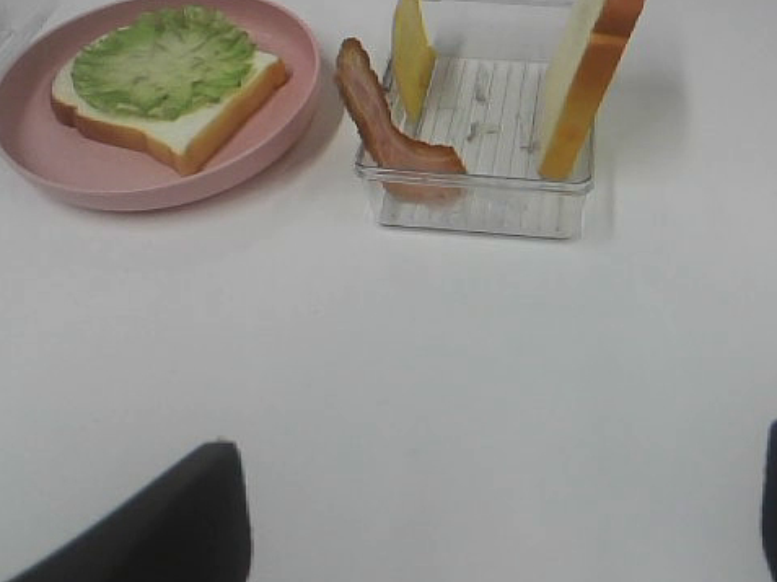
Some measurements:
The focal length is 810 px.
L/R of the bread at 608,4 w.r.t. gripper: right
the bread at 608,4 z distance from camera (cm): 41.9
